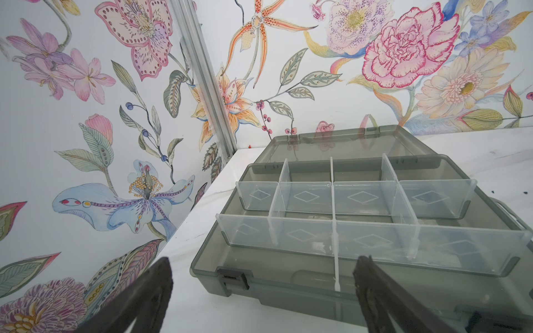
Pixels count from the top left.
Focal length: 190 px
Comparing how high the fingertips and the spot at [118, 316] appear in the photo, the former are higher.
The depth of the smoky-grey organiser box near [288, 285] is 16 cm.
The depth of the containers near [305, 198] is 27 cm.
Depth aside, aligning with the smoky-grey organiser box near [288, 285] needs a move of 2 cm to the right and 8 cm down.
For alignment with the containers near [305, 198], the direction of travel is right.
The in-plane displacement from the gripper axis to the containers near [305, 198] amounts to 6 cm to the right and 8 cm down.
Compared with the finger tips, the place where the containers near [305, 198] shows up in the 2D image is higher.
